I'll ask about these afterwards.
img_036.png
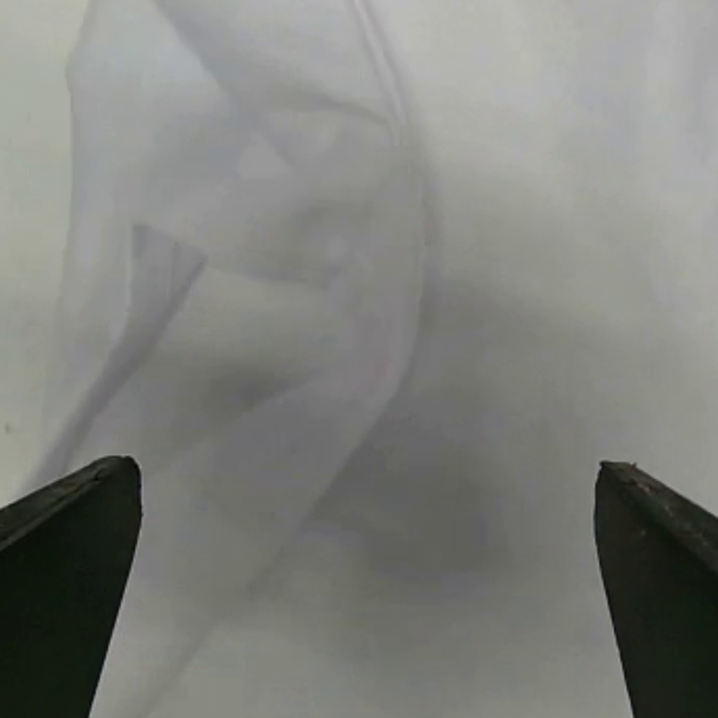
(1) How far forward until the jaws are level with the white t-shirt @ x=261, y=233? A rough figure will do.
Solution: 8 cm
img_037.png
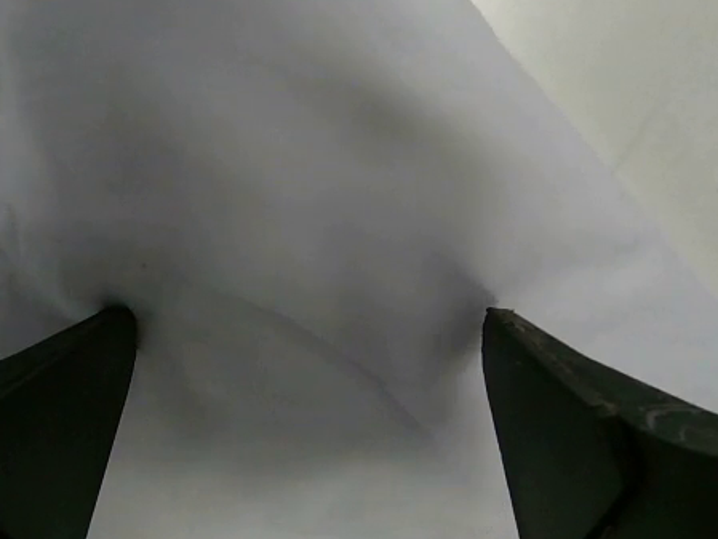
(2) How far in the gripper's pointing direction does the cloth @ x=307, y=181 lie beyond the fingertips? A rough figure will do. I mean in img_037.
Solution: 2 cm
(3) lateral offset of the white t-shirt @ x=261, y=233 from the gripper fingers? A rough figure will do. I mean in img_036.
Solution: 3 cm to the left
